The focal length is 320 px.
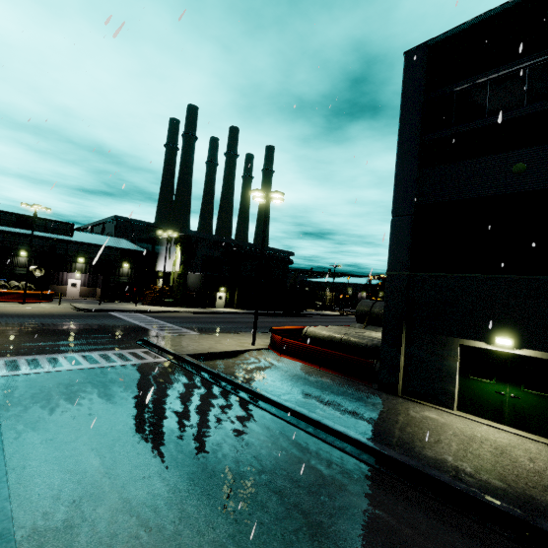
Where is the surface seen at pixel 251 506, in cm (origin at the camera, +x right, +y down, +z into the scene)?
(-42, 433, 584)

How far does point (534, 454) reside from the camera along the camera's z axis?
8.77 meters

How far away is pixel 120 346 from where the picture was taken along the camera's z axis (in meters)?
17.8

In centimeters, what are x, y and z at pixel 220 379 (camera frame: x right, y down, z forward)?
(-223, 442, 1304)

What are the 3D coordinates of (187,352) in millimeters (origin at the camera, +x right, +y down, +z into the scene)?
(-4583, 4191, 16713)

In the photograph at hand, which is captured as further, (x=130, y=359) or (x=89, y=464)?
(x=130, y=359)

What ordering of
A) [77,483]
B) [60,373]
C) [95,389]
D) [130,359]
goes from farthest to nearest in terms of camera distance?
[130,359], [60,373], [95,389], [77,483]

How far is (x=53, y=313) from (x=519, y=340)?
107 feet

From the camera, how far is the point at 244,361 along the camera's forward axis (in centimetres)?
1732

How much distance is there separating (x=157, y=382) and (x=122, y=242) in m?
45.9

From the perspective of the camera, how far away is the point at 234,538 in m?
5.04

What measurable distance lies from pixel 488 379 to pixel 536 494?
165 inches

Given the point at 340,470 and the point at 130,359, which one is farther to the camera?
the point at 130,359

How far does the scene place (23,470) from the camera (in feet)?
20.5

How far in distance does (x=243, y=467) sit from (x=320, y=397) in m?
6.32

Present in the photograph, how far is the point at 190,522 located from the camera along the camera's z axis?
5293mm

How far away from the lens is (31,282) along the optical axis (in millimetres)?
39417

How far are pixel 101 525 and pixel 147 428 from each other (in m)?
3.47

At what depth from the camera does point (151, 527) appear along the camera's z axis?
511 cm

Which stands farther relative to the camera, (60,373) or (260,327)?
(260,327)

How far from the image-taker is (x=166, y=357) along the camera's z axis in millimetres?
16011

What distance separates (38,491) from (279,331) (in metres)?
17.2

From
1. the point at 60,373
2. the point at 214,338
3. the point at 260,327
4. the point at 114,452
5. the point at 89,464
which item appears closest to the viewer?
the point at 89,464
